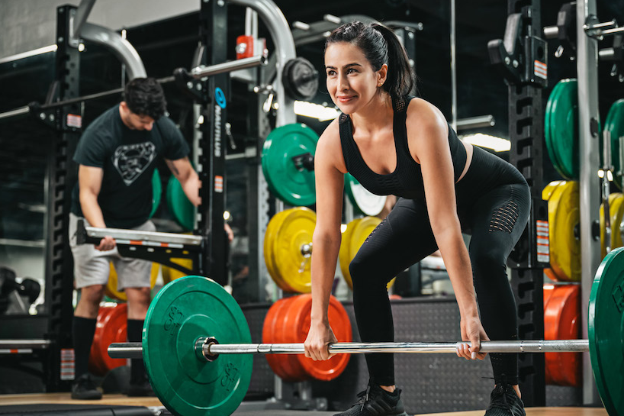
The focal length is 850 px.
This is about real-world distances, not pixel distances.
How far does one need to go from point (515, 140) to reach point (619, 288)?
1537mm

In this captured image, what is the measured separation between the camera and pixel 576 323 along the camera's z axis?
3.42 meters

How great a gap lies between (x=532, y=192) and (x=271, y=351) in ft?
4.49

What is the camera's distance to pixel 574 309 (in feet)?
11.3

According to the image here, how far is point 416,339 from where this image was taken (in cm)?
393

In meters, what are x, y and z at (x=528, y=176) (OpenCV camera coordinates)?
(0.82, -0.12, 3.22)

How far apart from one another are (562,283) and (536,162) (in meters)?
0.63

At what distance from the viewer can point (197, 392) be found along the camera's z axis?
101 inches

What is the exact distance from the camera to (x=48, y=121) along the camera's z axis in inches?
197

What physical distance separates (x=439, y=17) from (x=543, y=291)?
2864mm

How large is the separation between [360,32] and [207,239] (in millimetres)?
2134

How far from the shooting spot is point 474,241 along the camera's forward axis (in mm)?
2222

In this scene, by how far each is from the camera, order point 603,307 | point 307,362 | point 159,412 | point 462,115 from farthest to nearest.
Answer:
point 462,115, point 307,362, point 159,412, point 603,307

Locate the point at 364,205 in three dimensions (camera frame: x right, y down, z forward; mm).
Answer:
(316, -14, 5165)

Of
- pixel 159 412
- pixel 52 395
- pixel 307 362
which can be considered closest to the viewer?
pixel 159 412

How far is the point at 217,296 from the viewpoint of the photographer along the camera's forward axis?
8.99ft

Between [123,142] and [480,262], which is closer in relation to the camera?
[480,262]

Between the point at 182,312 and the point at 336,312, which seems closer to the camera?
the point at 182,312

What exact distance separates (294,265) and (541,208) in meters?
1.29

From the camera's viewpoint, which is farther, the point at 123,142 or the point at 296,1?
the point at 296,1

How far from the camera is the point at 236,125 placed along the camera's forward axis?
8.05 metres

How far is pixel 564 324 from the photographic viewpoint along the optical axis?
3366 mm

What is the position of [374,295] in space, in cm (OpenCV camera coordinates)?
(17, 24, 235)
